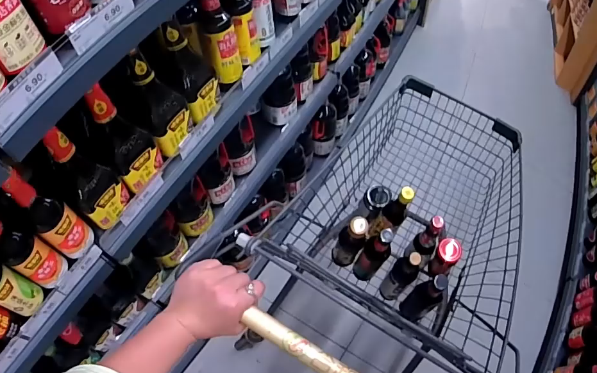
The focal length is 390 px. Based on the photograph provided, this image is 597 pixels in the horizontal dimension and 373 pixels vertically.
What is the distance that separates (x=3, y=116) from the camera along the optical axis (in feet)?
1.059

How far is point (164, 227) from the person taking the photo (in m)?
0.839

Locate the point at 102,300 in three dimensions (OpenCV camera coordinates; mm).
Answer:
(-403, 243, 724)

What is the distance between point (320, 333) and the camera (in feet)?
4.359

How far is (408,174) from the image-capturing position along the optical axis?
1181 mm

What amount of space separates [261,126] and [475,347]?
2.714 ft

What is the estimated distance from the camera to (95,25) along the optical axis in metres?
0.387

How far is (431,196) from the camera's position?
3.758 feet

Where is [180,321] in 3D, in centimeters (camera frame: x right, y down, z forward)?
(-13.4, 15.9, 42.7)

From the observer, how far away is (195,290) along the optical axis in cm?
43.0

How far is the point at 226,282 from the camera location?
17.13 inches

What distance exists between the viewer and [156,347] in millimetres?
397

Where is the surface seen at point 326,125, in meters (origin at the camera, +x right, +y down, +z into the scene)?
(0.110, -0.228, 1.470)
